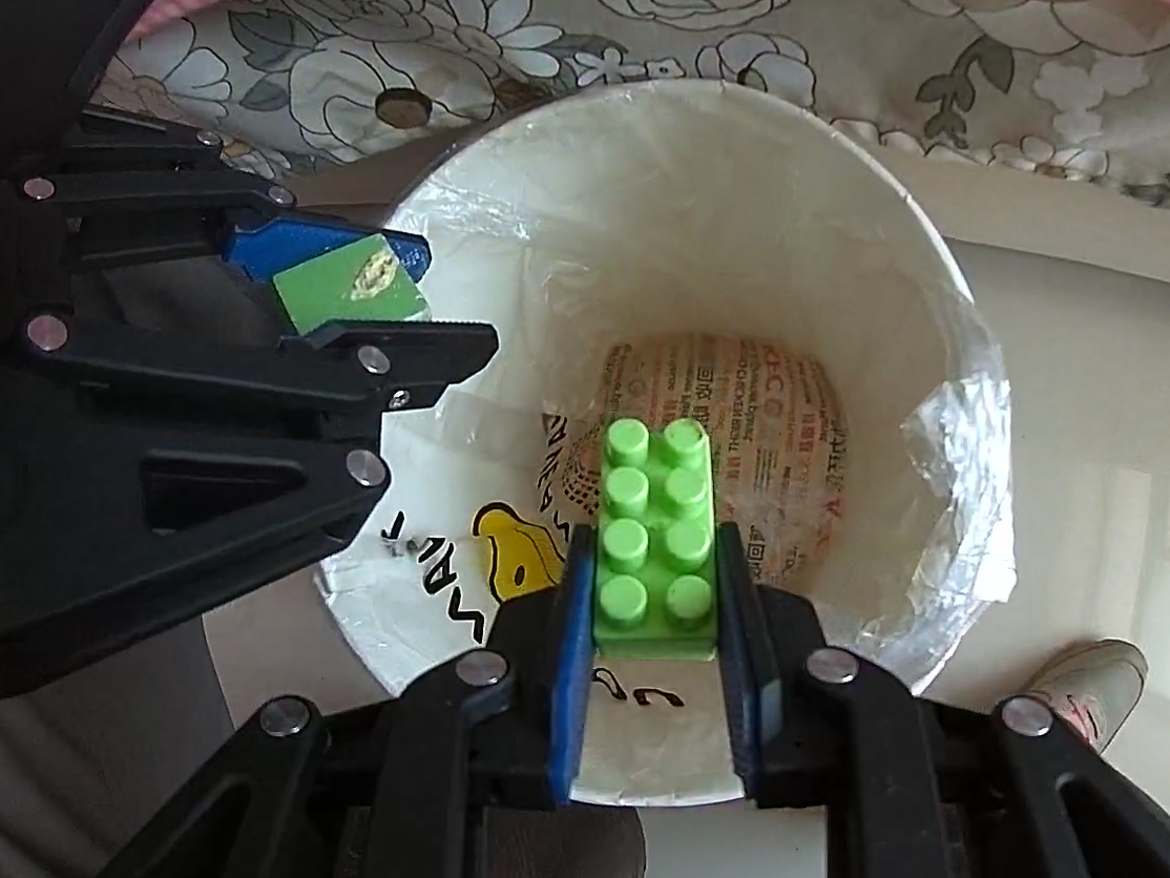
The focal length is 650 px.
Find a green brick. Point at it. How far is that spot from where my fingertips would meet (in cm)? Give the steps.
Where the fingertips would meet: at (657, 568), depth ~ 12.9 cm
Green brick: at (656, 586), depth ~ 10.7 cm
Forward = object depth - fingertip depth = 10.7 - 12.9 = -2.2 cm
Right of the fingertips ~ 0.0 cm
Down from the fingertips ~ -0.3 cm
Distance = sqrt(forward**2 + right**2 + down**2) = sqrt((-2.2)**2 + 0.0**2 + (-0.3)**2) = 2.2 cm
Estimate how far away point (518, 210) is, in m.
0.26
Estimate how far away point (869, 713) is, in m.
0.07
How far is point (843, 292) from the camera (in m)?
0.27
